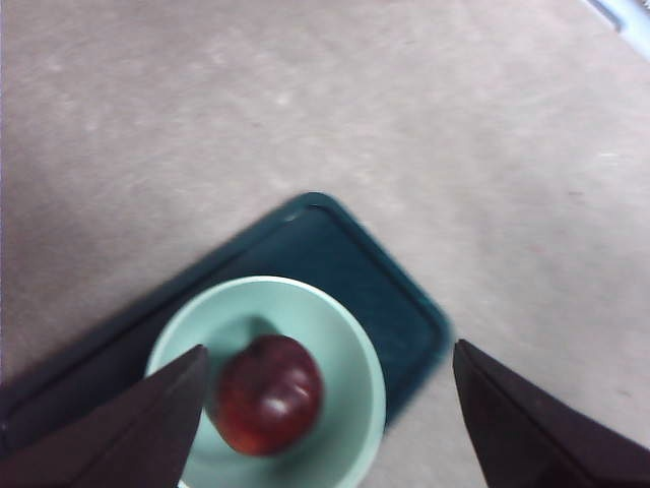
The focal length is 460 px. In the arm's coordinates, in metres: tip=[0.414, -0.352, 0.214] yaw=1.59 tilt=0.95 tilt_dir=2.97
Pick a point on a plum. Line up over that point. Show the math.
Plum: pixel (270, 394)
Spot straight below the gripper: (260, 449)
Offset right in the picture ≈ 0.001 m
Offset up in the picture ≈ 0.025 m
Picture right, in the arm's axes = (cos(yaw), sin(yaw)) = (cos(1.59), sin(1.59)) = (-0.019, 1.000)
Picture up, in the arm's axes = (-sin(yaw), cos(yaw)) = (-1.000, -0.019)
Move = offset right · picture right + offset up · picture up = 0.001 · (-0.019, 1.000) + 0.025 · (-1.000, -0.019) = (-0.025, 0.001) m
New position = tip + move = (0.414, -0.352) + (-0.025, 0.001) = (0.389, -0.351) m
Length of the move = √((-0.025)² + 0.001²) = 0.025 m
Lined up before moving (within 0.02 m)? 0.025 ≥ 0.02, so no
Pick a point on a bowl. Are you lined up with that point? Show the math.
Bowl: pixel (349, 345)
Spot straight below the gripper: (260, 449)
Offset right in the picture ≈ 0.047 m
Offset up in the picture ≈ 0.056 m
Picture right, in the arm's axes = (cos(yaw), sin(yaw)) = (cos(1.59), sin(1.59)) = (-0.019, 1.000)
Picture up, in the arm's axes = (-sin(yaw), cos(yaw)) = (-1.000, -0.019)
Move = offset right · picture right + offset up · picture up = 0.047 · (-0.019, 1.000) + 0.056 · (-1.000, -0.019) = (-0.057, 0.046) m
New position = tip + move = (0.414, -0.352) + (-0.057, 0.046) = (0.357, -0.306) m
Length of the move = √((-0.057)² + 0.046²) = 0.073 m
Lined up (within 0.02 m)? 0.073 ≥ 0.02, so no
